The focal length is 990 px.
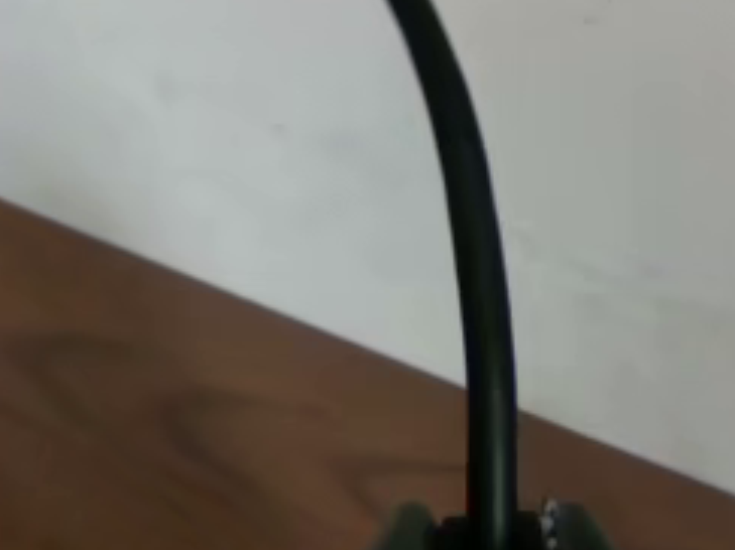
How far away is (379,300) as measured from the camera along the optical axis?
0.663 meters

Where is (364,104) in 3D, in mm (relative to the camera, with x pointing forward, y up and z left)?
(558, 97, 0)

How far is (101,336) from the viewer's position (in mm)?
611

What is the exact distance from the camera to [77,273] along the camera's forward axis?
633mm

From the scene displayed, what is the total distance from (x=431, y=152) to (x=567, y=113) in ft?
0.275

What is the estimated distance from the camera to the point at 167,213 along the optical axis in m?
0.637

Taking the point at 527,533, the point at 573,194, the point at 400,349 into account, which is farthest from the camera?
the point at 400,349

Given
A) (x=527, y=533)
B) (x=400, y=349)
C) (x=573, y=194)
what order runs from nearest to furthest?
(x=527, y=533), (x=573, y=194), (x=400, y=349)

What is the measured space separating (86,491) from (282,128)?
223mm

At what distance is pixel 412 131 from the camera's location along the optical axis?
566 mm

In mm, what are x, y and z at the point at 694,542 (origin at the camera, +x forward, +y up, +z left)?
(704, -195, -239)

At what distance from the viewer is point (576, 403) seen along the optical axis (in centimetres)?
70.5

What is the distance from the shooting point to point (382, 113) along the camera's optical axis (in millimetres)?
561

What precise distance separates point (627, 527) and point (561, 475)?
5.9 centimetres

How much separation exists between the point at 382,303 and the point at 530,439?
5.87 inches

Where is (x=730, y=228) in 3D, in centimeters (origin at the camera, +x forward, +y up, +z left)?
(57.8, 2.8, -22.2)

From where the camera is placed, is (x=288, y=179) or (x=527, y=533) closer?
(x=527, y=533)

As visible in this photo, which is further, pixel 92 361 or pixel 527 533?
pixel 92 361

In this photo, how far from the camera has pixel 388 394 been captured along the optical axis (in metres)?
0.673

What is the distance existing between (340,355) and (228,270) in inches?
3.69

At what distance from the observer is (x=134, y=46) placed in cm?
55.8

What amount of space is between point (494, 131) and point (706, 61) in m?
0.124
